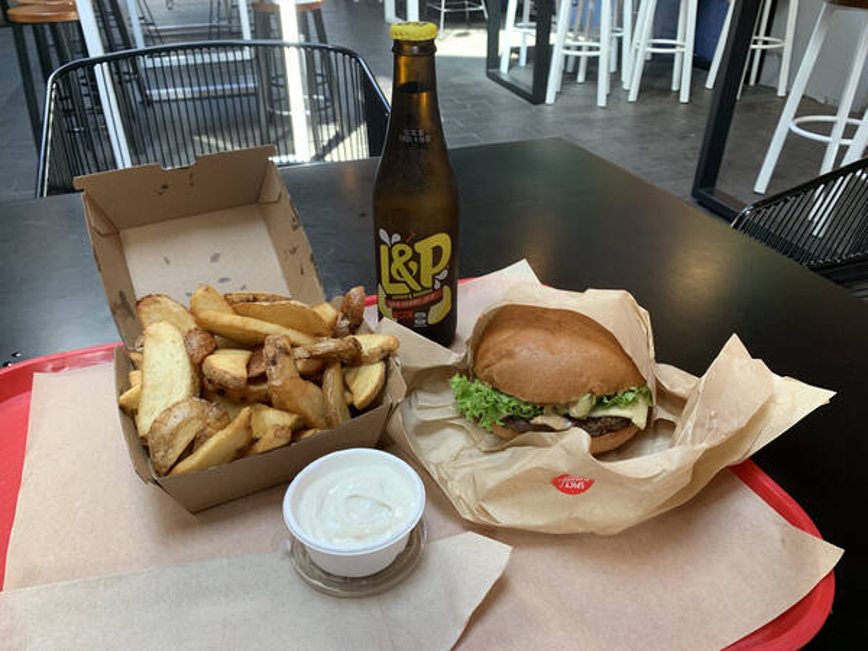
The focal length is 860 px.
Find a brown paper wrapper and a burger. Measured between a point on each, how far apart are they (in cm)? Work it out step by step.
Brown paper wrapper: at (544, 457), depth ≈ 46.5 cm
Burger: at (553, 378), depth ≈ 54.1 cm
Gap across the image ≈ 4.1 cm
Depth gap = 54.1 - 46.5 = 7.6 cm
Straight-line distance = √(gap across the image² + depth gap²) = √(4.1² + 7.6²) = 8.6 cm
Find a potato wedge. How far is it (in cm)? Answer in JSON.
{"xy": [248, 329], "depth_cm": 48.8}
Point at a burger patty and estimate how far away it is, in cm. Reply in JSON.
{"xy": [582, 423], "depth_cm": 54.3}
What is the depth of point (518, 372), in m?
0.545
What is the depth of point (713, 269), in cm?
69.6
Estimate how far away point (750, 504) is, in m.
0.484
